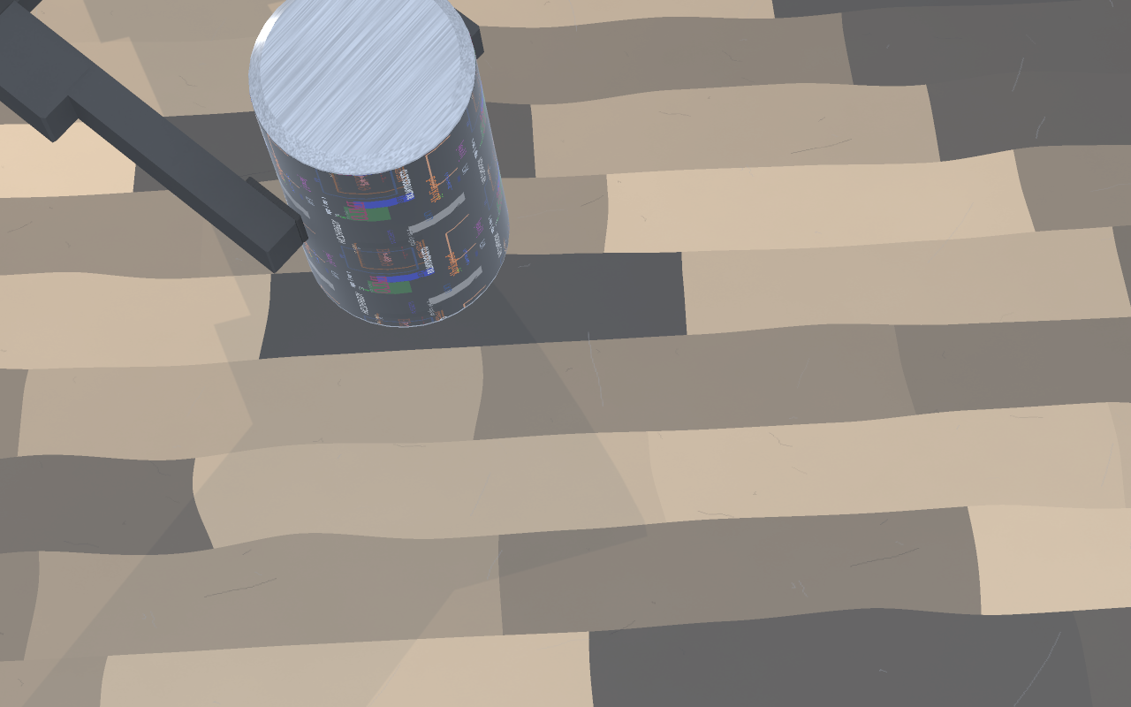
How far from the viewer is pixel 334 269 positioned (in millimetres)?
996

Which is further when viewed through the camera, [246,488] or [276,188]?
[276,188]

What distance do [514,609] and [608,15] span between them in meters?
0.332

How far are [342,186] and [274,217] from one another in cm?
4.9

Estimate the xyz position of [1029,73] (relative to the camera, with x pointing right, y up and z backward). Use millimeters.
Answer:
(187, 113, -1304)

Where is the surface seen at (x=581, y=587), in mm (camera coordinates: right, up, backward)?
(6, -80, -1106)

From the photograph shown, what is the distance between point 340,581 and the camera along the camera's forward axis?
43.72 inches

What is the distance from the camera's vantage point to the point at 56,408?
3.860ft

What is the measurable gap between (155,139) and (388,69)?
9.4 cm

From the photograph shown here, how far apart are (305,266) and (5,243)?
11.8 centimetres

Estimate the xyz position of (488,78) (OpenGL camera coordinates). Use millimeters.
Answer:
(-31, 112, -1310)

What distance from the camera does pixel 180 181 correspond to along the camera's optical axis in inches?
38.48

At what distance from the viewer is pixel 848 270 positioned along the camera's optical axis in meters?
1.220

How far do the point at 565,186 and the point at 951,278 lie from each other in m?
0.156

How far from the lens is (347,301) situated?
1.018 meters

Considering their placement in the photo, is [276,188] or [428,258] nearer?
[428,258]

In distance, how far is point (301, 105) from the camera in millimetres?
925

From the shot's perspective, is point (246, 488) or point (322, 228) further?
point (246, 488)

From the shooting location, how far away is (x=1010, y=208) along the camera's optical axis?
1244mm

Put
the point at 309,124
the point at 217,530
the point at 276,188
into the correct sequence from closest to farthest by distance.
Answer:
the point at 309,124 → the point at 217,530 → the point at 276,188

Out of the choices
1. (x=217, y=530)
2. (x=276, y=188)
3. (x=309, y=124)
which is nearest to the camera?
(x=309, y=124)

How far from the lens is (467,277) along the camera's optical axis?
100.9cm

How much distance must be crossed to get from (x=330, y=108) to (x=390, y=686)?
0.236m
